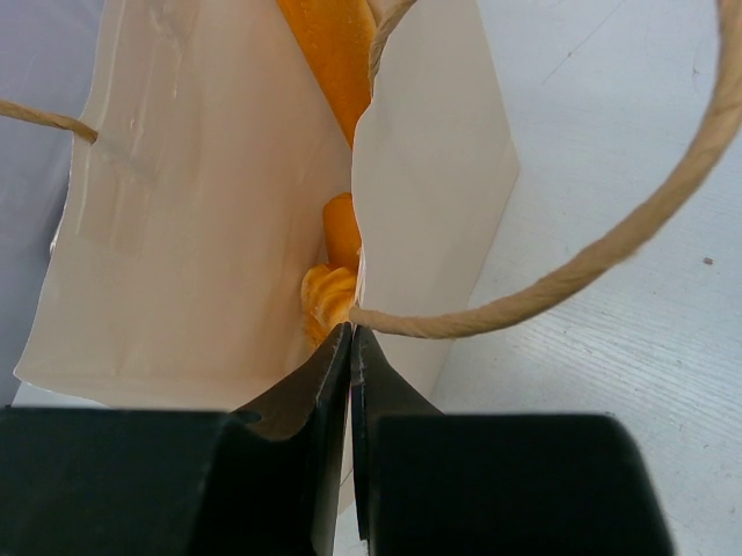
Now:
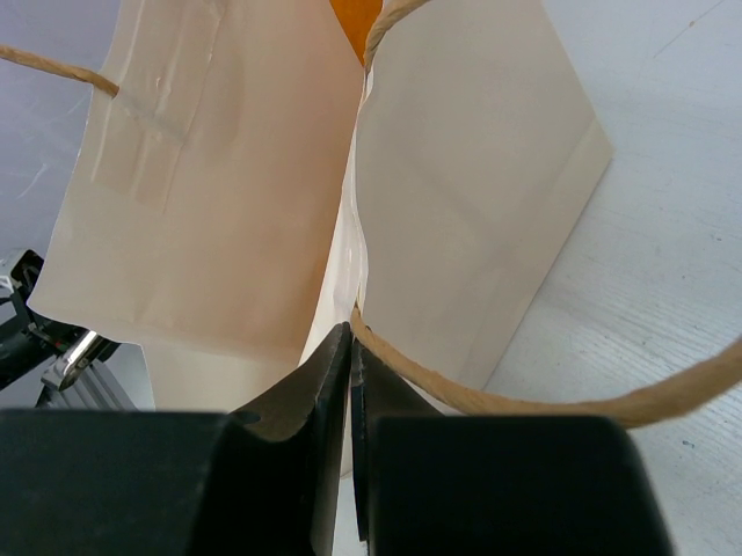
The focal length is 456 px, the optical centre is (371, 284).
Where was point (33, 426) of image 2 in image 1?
on the gripper
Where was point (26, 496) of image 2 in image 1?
on the gripper
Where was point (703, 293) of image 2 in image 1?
[606, 284]
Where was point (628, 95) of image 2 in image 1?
[527, 116]
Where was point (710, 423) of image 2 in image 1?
[624, 393]
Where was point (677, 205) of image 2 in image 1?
[578, 210]
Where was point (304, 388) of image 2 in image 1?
on the gripper
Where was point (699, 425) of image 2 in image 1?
[616, 396]
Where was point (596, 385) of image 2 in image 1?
[530, 374]
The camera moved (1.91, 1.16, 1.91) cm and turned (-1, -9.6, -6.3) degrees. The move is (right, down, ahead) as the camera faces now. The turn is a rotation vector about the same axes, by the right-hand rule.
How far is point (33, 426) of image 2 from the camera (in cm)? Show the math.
In image 1: it moves with the camera, so can't triangulate
Depth by eye ~ 3.4 cm
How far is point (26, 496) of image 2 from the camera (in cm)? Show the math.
In image 1: it moves with the camera, so can't triangulate
Depth by eye ~ 3.1 cm
